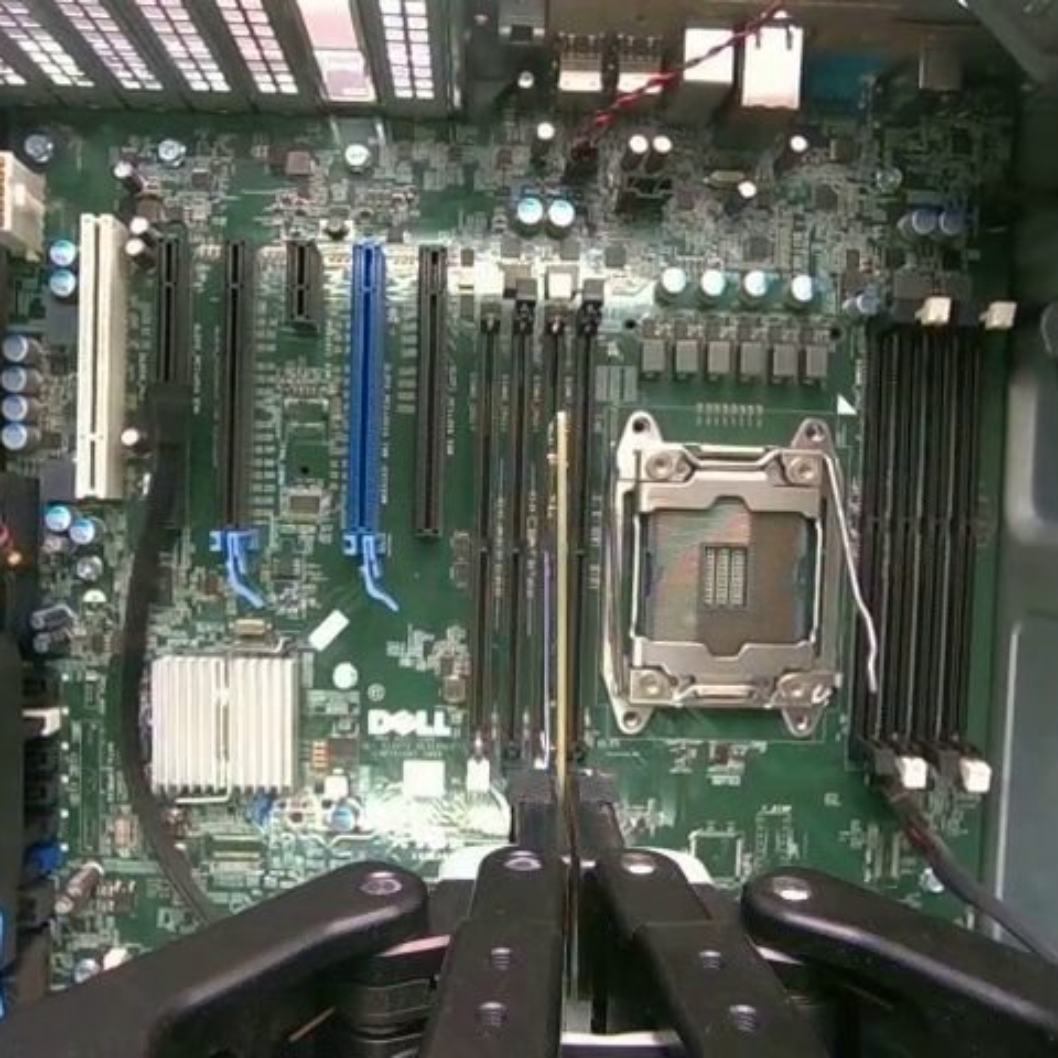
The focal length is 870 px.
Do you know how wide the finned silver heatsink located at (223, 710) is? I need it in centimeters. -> about 4.5 centimeters
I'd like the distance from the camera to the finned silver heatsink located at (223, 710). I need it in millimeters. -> about 273 millimeters
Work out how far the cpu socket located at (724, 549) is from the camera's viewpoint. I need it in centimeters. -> about 27.7 centimeters
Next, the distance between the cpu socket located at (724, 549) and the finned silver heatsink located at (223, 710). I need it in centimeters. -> about 16.6 centimeters
